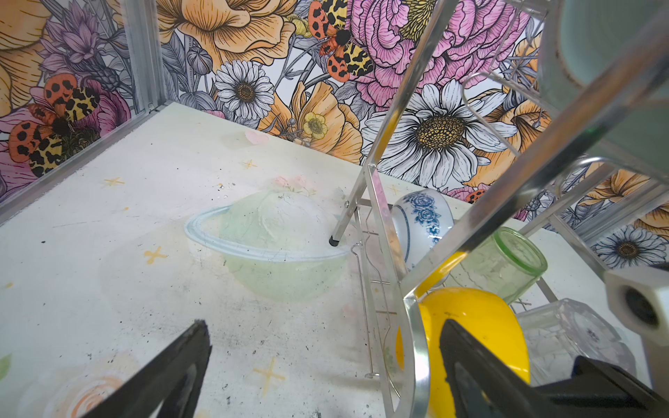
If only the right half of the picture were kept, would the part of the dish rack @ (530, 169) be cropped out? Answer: No
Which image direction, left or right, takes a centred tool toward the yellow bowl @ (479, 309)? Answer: Right
